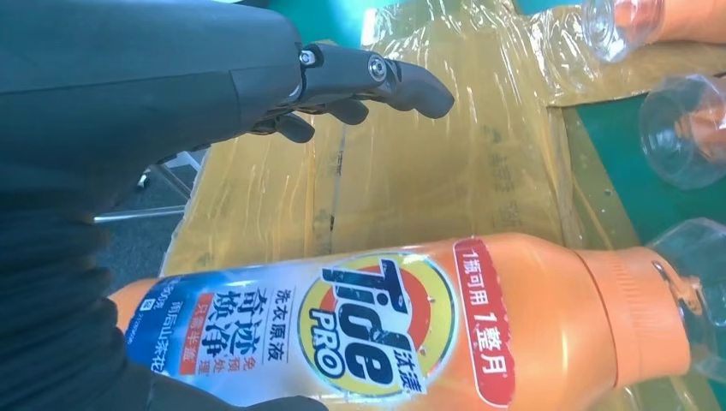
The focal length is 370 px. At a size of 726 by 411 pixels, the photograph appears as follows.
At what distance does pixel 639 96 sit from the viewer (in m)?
0.273

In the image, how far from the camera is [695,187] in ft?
0.721

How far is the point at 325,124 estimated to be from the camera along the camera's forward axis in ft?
1.139
